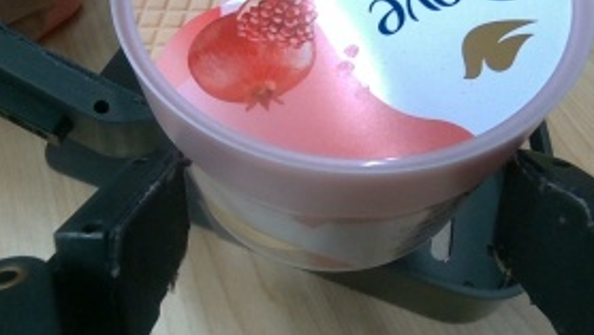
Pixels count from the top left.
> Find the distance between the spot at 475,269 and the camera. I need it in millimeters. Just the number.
188
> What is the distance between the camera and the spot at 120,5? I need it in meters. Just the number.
0.089
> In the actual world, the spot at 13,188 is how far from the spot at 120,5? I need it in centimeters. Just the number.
17.0
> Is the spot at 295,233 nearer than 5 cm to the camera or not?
no
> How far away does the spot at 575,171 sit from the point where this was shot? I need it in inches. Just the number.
3.3
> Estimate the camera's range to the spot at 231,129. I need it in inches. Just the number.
3.1
